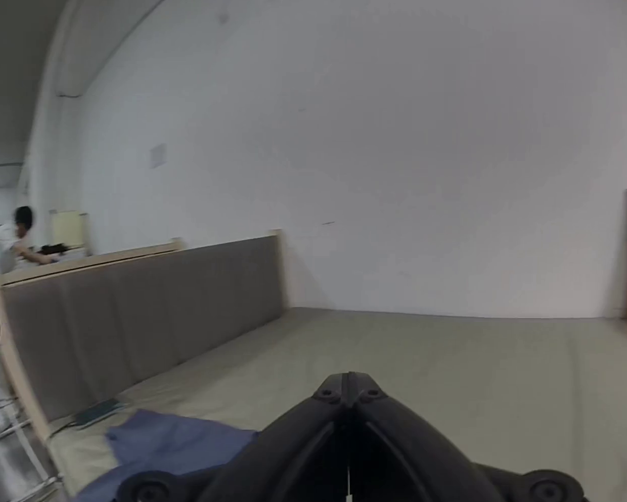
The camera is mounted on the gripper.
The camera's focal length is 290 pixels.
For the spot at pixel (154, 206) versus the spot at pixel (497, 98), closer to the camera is the spot at pixel (497, 98).
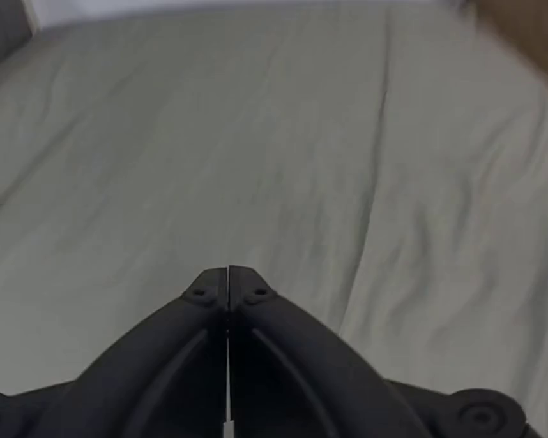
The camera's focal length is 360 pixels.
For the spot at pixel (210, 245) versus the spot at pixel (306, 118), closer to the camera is the spot at pixel (210, 245).
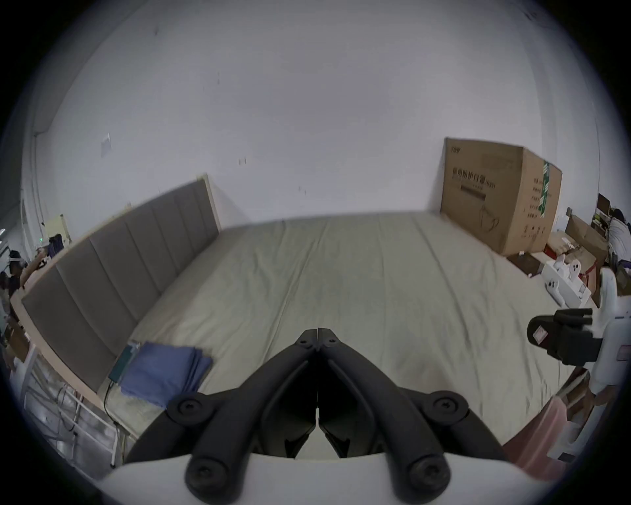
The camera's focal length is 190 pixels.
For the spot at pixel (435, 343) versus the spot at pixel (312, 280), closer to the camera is the spot at pixel (435, 343).
